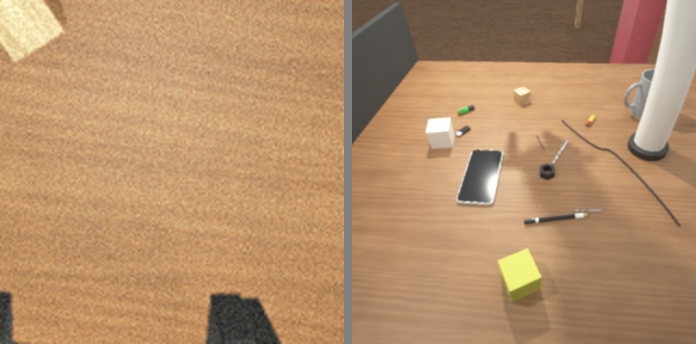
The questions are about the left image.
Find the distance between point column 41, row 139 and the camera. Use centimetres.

Approximately 43.7 centimetres

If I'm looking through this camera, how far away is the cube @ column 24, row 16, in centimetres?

Approximately 36.4 centimetres

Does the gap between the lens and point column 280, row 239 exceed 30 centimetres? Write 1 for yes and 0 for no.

1

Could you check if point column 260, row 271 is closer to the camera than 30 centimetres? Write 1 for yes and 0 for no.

0

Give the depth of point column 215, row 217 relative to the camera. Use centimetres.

Approximately 47.8 centimetres

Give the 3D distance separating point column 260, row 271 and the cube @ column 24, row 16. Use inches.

Approximately 10.3 inches

